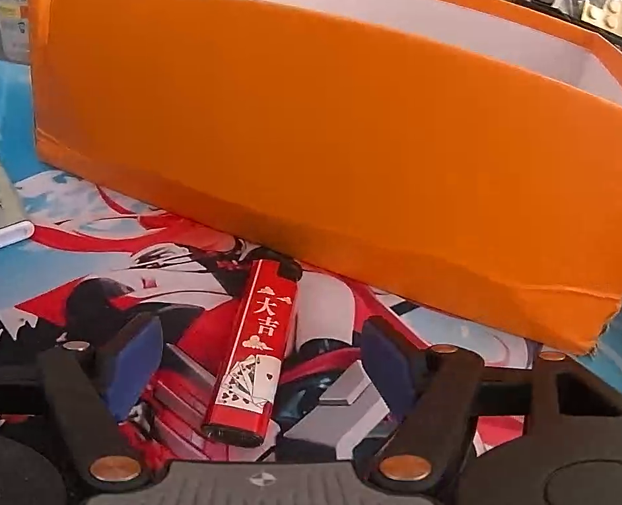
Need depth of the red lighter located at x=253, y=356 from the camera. ~15.7 centimetres
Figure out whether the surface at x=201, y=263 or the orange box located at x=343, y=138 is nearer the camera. The orange box located at x=343, y=138
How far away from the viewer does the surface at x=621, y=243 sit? ~15.4 centimetres
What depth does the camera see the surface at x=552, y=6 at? ~37.4 centimetres
